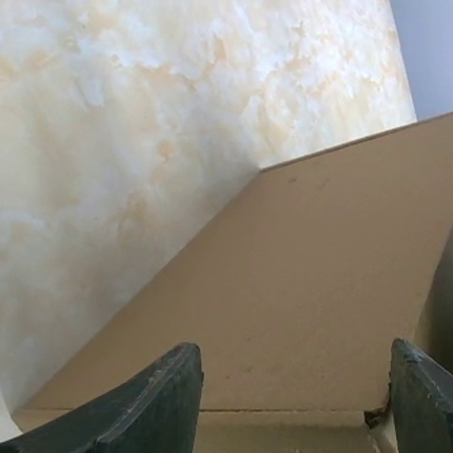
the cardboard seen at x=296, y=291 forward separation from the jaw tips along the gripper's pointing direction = 59 mm
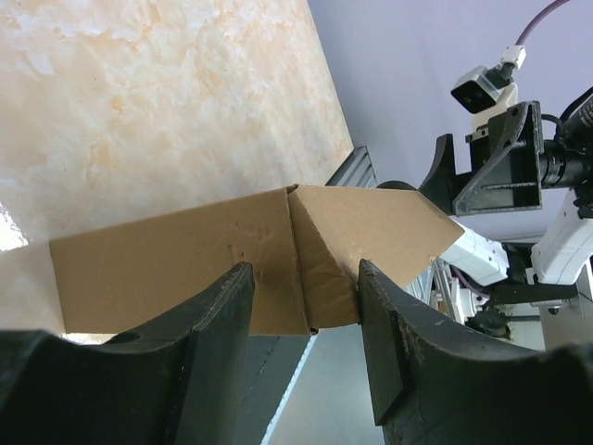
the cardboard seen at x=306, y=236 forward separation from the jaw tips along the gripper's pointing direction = 6 mm
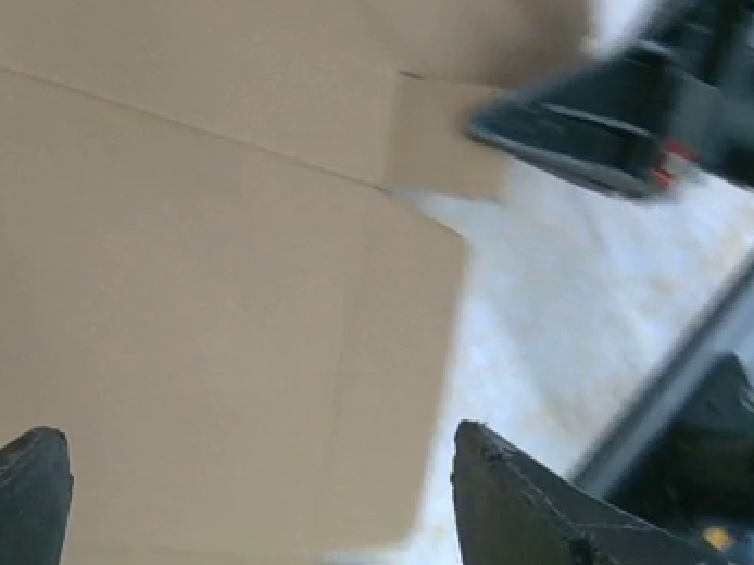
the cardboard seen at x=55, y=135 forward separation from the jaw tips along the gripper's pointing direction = 211 mm
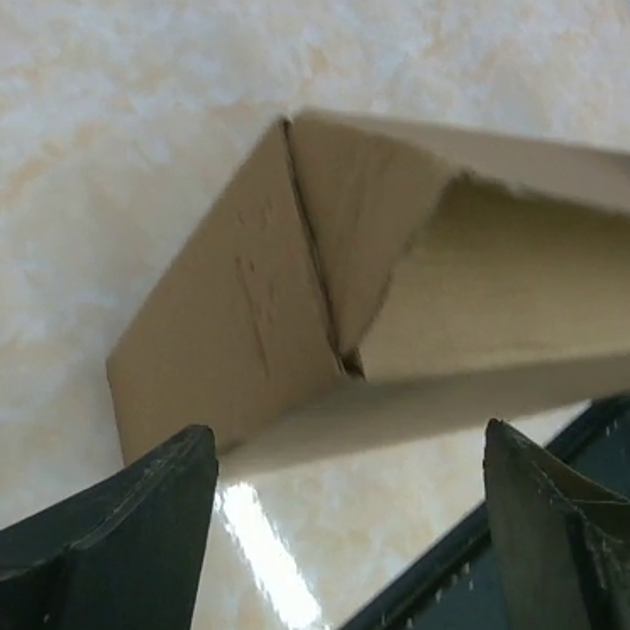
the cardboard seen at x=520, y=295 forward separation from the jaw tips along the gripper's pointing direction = 31 mm
